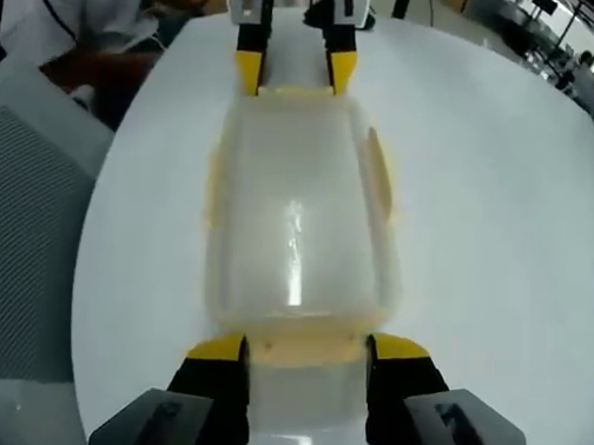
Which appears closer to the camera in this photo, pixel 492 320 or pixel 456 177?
pixel 492 320

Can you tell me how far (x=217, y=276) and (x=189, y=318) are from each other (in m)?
0.036

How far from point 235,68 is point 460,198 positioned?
0.828 feet

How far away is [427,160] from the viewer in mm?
183

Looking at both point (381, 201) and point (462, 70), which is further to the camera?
point (462, 70)

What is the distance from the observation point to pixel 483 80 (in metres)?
0.251

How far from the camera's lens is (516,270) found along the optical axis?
0.482 feet

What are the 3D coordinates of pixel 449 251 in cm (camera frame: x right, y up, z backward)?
(10.9, -2.1, -15.4)

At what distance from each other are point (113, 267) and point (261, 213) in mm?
120

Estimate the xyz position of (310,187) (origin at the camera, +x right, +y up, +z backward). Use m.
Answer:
(0.008, 0.021, -0.149)

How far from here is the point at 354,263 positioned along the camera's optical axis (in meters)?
0.134

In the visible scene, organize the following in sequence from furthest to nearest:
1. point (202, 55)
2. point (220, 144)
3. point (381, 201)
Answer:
point (202, 55), point (220, 144), point (381, 201)

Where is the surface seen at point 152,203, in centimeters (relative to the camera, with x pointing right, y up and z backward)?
(-10.8, 1.4, -16.4)

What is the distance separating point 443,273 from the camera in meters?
0.148

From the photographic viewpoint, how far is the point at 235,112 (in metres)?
0.192

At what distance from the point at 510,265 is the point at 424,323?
0.330ft

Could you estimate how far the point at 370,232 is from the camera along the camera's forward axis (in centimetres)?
14.1

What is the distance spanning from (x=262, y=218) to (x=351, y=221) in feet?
0.169

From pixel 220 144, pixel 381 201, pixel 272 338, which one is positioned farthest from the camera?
pixel 220 144

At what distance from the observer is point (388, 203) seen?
15.2cm

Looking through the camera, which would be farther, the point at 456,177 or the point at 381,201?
the point at 456,177

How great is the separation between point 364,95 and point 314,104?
0.209 feet

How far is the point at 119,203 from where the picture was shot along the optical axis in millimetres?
164
